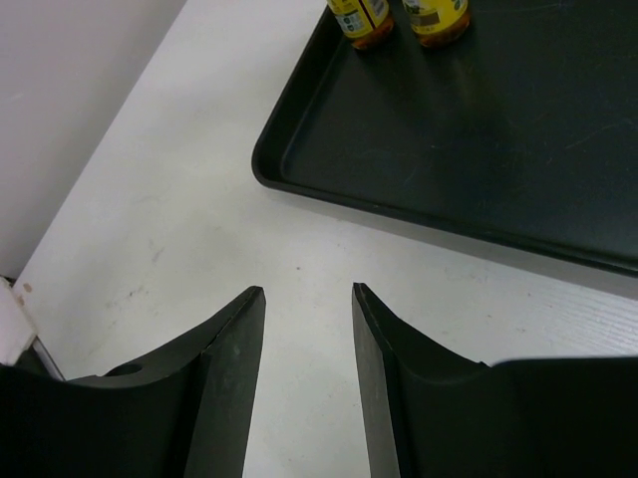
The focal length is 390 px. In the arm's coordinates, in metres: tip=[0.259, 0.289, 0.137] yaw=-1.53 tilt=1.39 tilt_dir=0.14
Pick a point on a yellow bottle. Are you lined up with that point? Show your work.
Yellow bottle: at (366, 22)
Spot straight below the gripper: (412, 351)
Offset right in the image ≈ 0.008 m (measured in the arm's xy plane; from this camera angle, the point appears left of the landing spot)
Offset up in the image ≈ 0.270 m
Image right, in the arm's axes = (cos(yaw), sin(yaw)) = (cos(-1.53), sin(-1.53)) = (0.041, -0.999)
Image up, in the arm's axes = (-sin(yaw), cos(yaw)) = (0.999, 0.041)
Move = offset right × image right + offset up × image up = 0.008 × (0.041, -0.999) + 0.270 × (0.999, 0.041) = (0.270, 0.003) m
Goal = tip + move = (0.259, 0.289) + (0.270, 0.003) = (0.529, 0.292) m
Length of the move = √(0.270² + 0.003²) = 0.270 m
Lined up (within 0.02 m)? 0.270 ≥ 0.02, so no
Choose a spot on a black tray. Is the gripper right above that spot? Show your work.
Black tray: at (496, 136)
Spot straight below the gripper: (412, 351)
Offset right in the image ≈ 0.078 m
Offset up in the image ≈ 0.130 m
Image right, in the arm's axes = (cos(yaw), sin(yaw)) = (cos(-1.53), sin(-1.53)) = (0.041, -0.999)
Image up, in the arm's axes = (-sin(yaw), cos(yaw)) = (0.999, 0.041)
Move = offset right × image right + offset up × image up = 0.078 × (0.041, -0.999) + 0.130 × (0.999, 0.041) = (0.133, -0.073) m
Goal = tip + move = (0.259, 0.289) + (0.133, -0.073) = (0.392, 0.216) m
Length of the move = √(0.133² + (-0.073)²) = 0.152 m
Lined up (within 0.02 m)? 0.152 ≥ 0.02, so no
